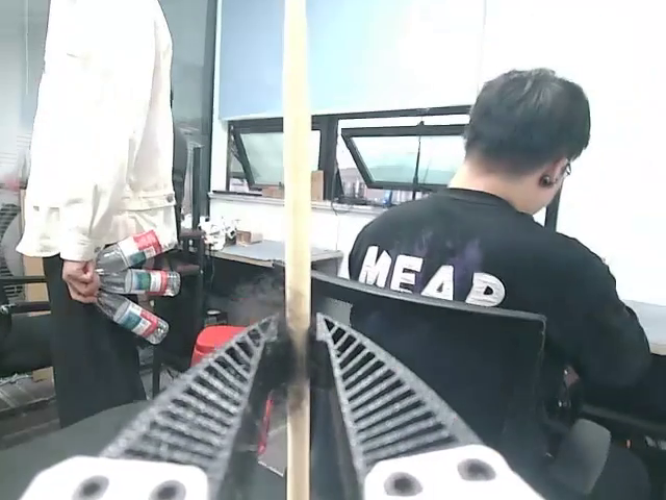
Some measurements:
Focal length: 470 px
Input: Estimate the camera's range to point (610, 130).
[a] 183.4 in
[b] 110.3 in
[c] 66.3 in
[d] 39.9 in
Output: c
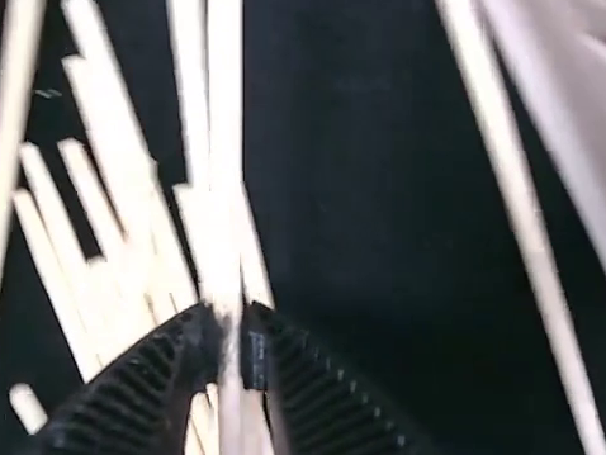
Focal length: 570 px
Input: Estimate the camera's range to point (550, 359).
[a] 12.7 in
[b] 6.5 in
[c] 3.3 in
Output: b
